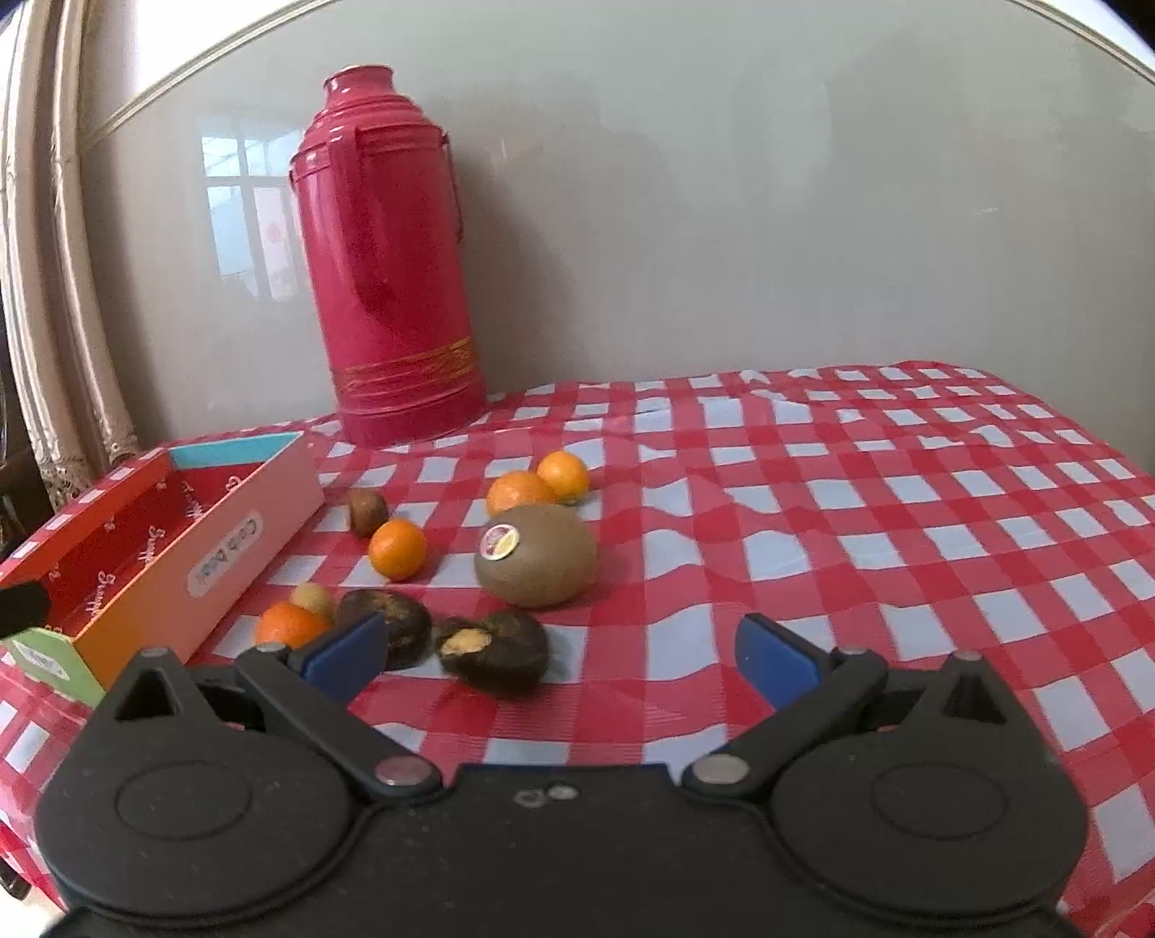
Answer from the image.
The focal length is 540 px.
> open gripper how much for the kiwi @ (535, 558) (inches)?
2.1 inches
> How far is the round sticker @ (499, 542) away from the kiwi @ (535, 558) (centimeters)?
1.8 centimeters
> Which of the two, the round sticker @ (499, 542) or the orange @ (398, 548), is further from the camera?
The orange
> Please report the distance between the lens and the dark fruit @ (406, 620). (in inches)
8.5 inches
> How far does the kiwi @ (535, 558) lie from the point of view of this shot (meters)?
0.224 meters
